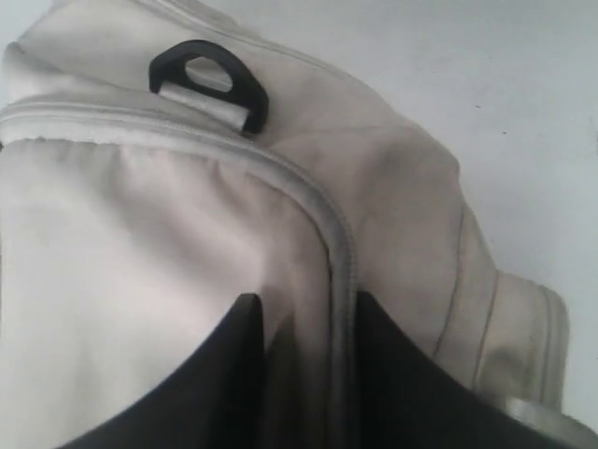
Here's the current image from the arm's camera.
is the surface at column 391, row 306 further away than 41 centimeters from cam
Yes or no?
No.
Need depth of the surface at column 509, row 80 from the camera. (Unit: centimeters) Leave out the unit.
36.5
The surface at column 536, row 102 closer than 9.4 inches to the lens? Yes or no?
No.
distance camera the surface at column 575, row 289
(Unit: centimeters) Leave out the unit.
26.8
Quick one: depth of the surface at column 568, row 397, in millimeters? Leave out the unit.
239
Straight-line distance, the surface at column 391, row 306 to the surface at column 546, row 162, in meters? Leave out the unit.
0.212
